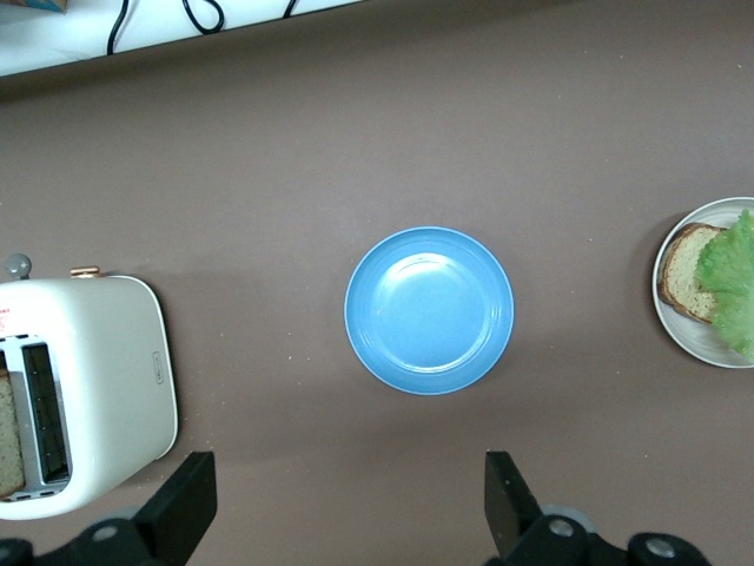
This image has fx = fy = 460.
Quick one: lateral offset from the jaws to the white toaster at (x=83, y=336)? Left 26.8 cm
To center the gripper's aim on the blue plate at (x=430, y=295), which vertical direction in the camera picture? Up
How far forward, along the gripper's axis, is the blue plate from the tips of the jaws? ~39.2 cm
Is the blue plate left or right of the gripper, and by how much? Right 7.0 cm
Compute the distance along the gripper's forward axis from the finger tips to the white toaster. ~25.8 cm
